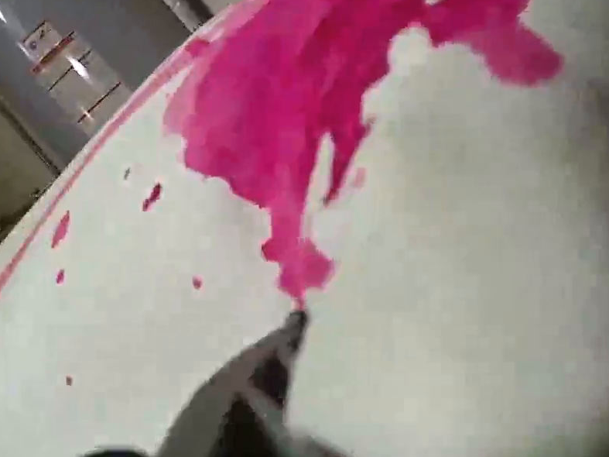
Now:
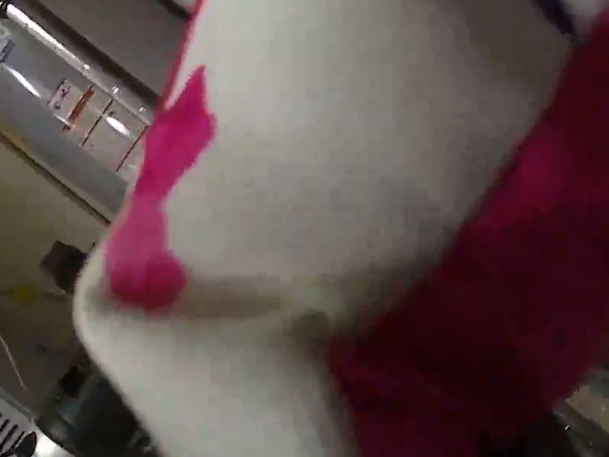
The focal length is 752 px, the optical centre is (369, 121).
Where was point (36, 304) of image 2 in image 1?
out of view
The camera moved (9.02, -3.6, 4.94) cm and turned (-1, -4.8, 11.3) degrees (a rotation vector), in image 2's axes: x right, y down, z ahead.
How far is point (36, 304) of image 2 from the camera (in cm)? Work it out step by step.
Match in image 1: out of view, so can't triangulate
Depth by eye ≈ 254.6 cm
